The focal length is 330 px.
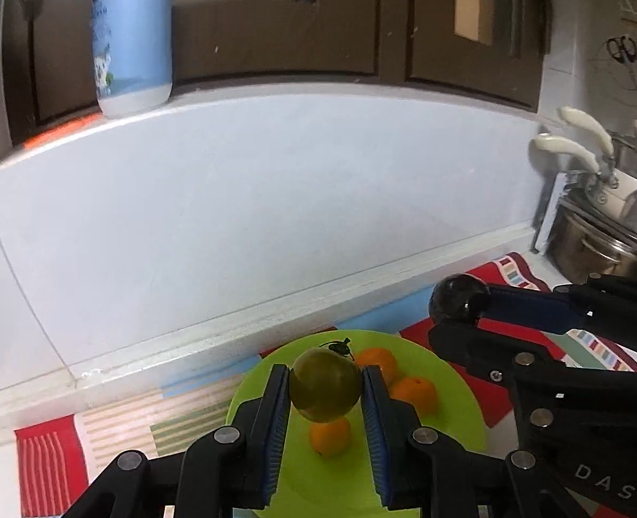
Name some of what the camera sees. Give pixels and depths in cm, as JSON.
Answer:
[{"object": "green plate", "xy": [329, 504], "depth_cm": 18.9}, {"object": "white backsplash wall", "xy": [223, 206], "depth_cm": 24.1}, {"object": "green fruit", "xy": [325, 383], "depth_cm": 10.7}]

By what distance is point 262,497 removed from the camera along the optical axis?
5.9 cm

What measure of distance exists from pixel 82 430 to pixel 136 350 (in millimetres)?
101

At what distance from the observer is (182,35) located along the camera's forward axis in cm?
21.2

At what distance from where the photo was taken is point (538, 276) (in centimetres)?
45.3

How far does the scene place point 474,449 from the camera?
0.210m

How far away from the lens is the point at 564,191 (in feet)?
1.447

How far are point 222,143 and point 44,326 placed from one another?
20.8 cm

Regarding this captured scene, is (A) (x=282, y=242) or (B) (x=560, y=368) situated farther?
(A) (x=282, y=242)

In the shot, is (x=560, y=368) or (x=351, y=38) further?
(x=351, y=38)

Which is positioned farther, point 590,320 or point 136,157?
point 136,157

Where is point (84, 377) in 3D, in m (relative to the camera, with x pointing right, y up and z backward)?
(-0.219, -0.103, -0.232)

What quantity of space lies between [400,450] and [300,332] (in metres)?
0.257

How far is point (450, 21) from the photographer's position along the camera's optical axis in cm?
31.2

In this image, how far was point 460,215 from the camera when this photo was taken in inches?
15.50

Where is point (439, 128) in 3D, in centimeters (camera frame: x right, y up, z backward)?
(12.4, 13.7, -30.4)

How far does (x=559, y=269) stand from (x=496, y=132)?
0.299 meters

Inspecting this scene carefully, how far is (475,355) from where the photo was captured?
0.109 meters
